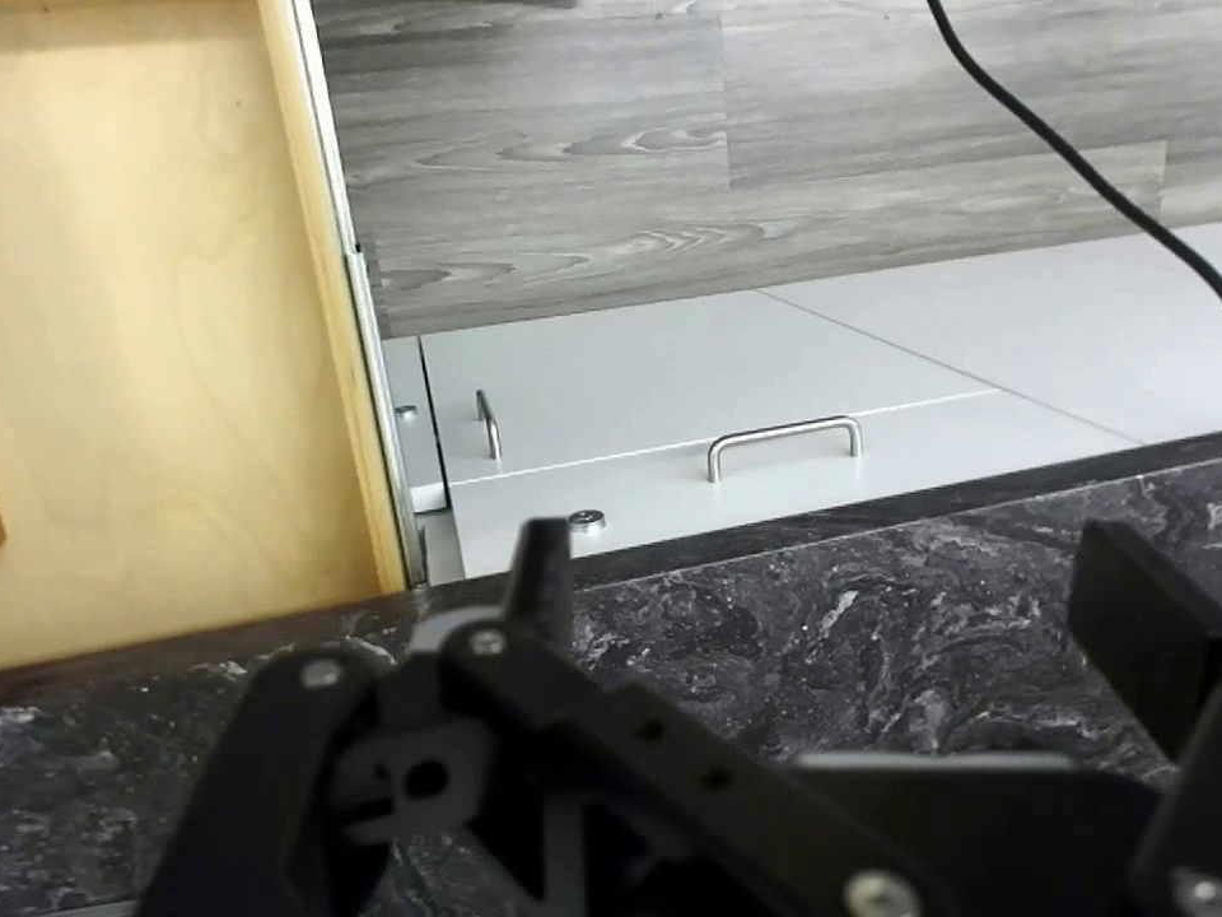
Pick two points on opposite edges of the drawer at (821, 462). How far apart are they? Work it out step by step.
Physical size ≈ 44.0 cm
Endpoints: (458, 531), (1065, 417)
Size in pixels = √((1065 - 458)² + (531 - 417)²) = 618 px
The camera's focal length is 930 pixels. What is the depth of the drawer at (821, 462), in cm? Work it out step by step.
Depth = focal length × physical size / size in pixels = 930 × 44.0 / 618 = 66.2 cm
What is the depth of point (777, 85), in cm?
131.1
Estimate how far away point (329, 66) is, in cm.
116.2
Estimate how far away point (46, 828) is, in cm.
43.4
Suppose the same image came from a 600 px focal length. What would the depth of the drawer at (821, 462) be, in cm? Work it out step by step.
Depth = focal length × physical size / size in pixels = 600 × 44.0 / 618 = 42.7 cm
